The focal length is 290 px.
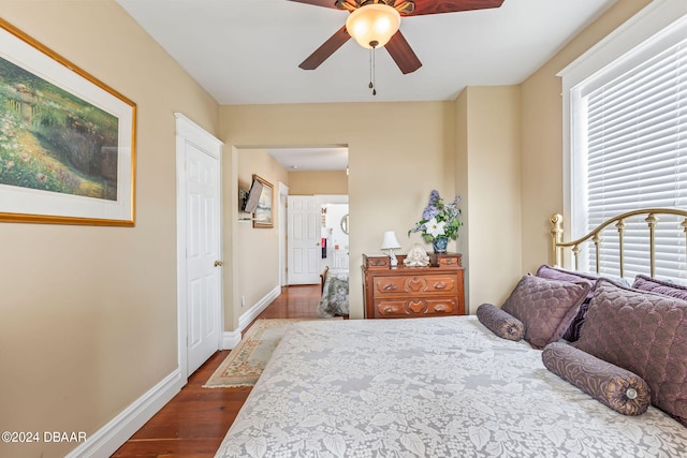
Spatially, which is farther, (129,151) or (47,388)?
(129,151)

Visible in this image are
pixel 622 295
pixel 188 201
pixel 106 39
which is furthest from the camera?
pixel 188 201

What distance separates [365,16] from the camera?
131 cm

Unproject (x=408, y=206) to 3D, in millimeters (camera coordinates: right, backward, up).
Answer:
(711, -3215, 247)

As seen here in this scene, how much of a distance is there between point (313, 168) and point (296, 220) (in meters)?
1.17

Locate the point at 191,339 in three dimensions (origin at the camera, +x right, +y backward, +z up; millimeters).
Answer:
(-1354, -2617, -986)

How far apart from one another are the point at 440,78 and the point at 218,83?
2077mm

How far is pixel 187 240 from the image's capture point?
256 centimetres

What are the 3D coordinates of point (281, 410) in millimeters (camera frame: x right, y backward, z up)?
(-213, -1012, -625)

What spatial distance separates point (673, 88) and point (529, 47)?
1.04 meters

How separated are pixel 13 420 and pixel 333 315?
315 cm

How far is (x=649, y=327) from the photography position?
1.07 meters

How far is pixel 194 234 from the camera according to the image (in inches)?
106

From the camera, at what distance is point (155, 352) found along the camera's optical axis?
6.94 feet

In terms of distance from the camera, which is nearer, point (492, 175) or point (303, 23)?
point (303, 23)

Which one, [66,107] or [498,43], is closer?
[66,107]

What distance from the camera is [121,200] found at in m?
1.81

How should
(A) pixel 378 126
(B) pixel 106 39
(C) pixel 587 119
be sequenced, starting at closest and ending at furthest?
1. (B) pixel 106 39
2. (C) pixel 587 119
3. (A) pixel 378 126

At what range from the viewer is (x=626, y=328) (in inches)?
44.9

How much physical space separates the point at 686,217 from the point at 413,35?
1.86 meters

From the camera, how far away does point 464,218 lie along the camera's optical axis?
2.96m

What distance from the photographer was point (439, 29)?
6.61 ft

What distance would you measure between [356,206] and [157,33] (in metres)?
2.17
